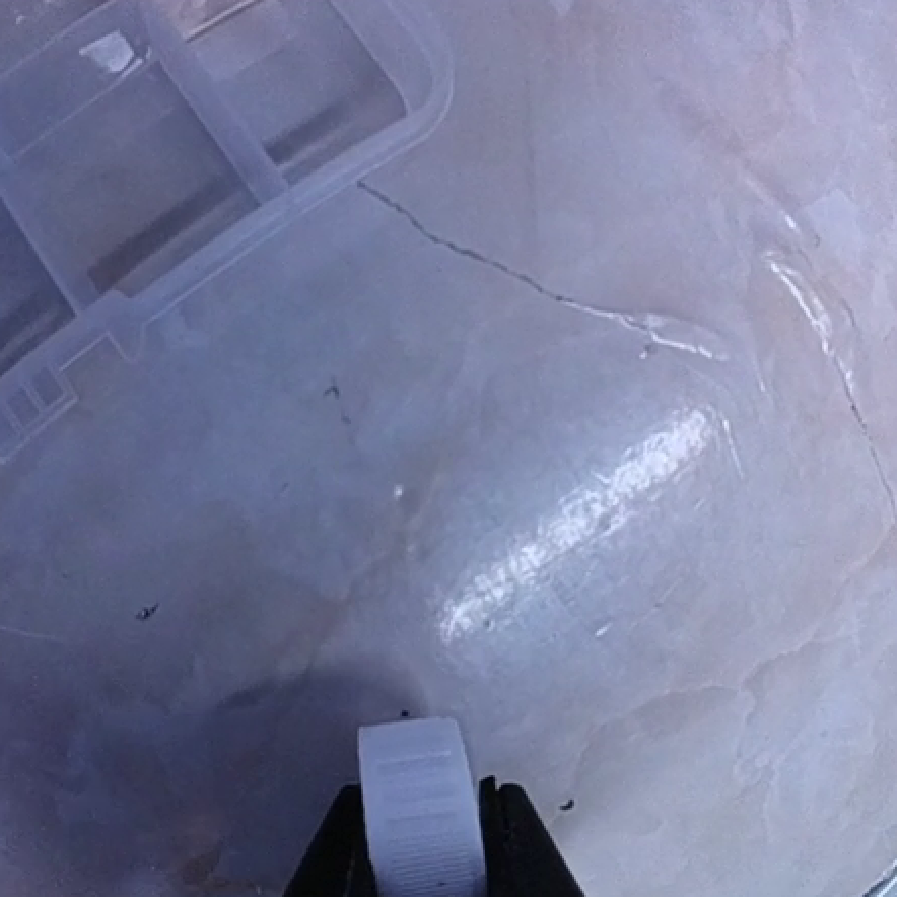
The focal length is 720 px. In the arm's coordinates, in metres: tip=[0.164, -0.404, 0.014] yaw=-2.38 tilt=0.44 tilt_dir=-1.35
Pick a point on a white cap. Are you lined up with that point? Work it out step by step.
White cap: at (417, 782)
Spot straight below the gripper: (431, 812)
Offset right in the picture ≈ -0.005 m
Offset up in the picture ≈ 0.015 m
Picture right, in the arm's axes = (cos(yaw), sin(yaw)) = (cos(-2.38), sin(-2.38)) = (-0.724, -0.690)
Picture up, in the arm's axes = (-sin(yaw), cos(yaw)) = (0.690, -0.724)
Move = offset right × picture right + offset up × picture up = -0.005 × (-0.724, -0.690) + 0.015 × (0.690, -0.724) = (0.014, -0.007) m
Goal = tip + move = (0.164, -0.404) + (0.014, -0.007) = (0.178, -0.411) m
Distance to move = √(0.014² + (-0.007)²) = 0.016 m
Lined up (within 0.02 m)? 0.016 < 0.02, so yes
